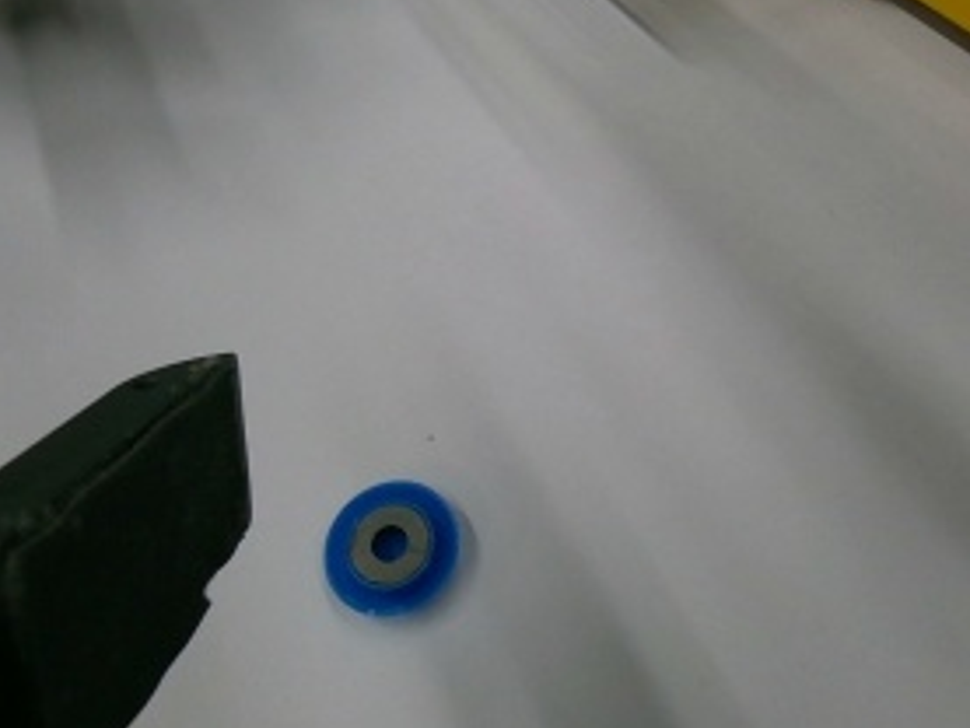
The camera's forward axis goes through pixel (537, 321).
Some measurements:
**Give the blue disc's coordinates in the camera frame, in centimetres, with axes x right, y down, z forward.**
-3.2, 5.0, 16.7

